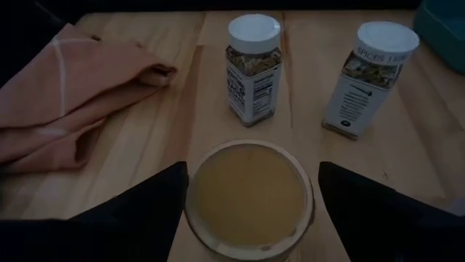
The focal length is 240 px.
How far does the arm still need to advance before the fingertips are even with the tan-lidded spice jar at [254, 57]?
~0.12 metres.
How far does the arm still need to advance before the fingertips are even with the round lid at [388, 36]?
~0.10 metres.
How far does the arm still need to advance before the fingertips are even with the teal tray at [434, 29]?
~0.26 metres.
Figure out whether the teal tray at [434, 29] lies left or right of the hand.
Right.
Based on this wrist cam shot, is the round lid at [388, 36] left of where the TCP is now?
No.
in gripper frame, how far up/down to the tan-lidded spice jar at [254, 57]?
Up by 0.05 metres.
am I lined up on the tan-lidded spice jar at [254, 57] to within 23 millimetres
No.
